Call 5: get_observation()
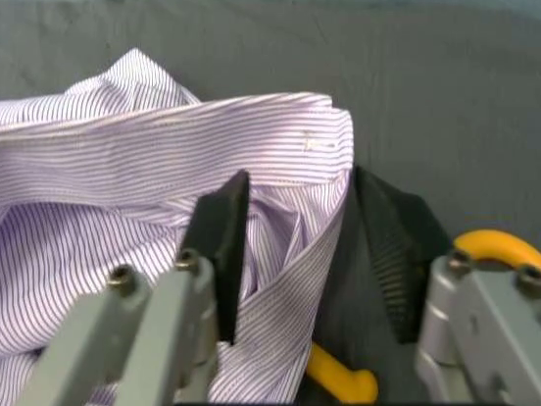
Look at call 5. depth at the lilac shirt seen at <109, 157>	15.8 centimeters
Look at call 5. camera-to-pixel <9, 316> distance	15.4 centimeters
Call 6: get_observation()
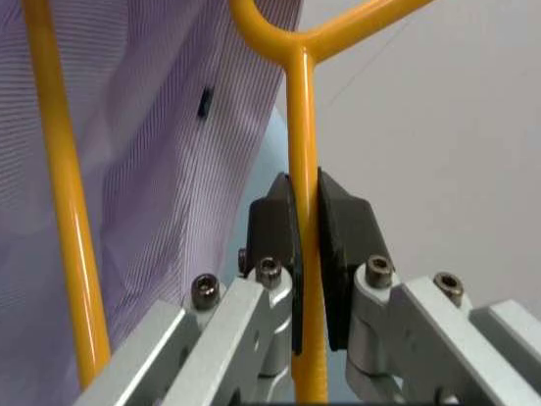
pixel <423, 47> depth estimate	58.0 centimeters
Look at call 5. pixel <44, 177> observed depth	15.9 centimeters
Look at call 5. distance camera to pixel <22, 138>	14.7 centimeters
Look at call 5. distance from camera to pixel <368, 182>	12.8 centimeters
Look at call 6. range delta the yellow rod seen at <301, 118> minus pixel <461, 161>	-43.7 centimeters
